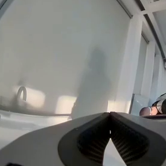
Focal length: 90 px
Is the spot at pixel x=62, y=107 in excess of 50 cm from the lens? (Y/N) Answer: Y
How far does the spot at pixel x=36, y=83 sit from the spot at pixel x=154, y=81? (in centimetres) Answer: roughly 270.1 cm
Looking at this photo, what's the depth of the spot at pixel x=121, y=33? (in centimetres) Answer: roughly 115.7 cm
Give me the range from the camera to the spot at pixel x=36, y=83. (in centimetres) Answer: roughly 69.7 cm
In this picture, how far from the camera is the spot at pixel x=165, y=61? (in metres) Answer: roughly 2.408 m
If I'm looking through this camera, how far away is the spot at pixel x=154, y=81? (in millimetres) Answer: roughly 2041 mm
